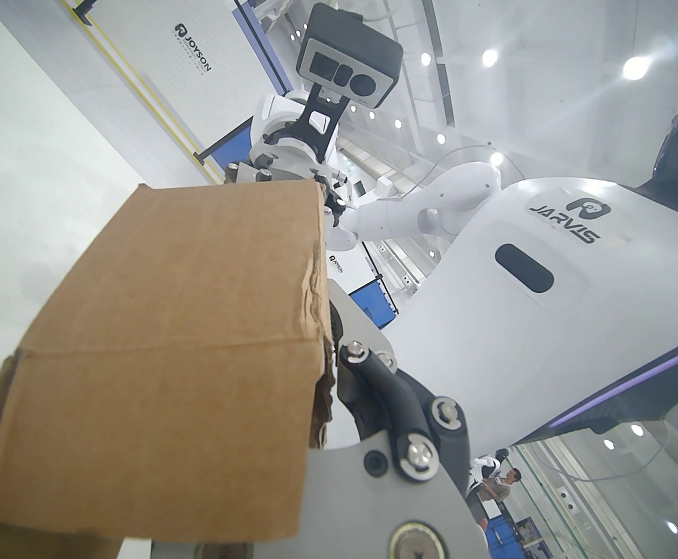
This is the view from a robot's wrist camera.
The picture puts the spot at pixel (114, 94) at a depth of 193 cm.
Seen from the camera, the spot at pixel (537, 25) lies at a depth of 276 cm.
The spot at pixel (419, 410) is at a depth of 7 cm.
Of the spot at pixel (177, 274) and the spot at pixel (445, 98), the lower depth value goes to the spot at pixel (177, 274).
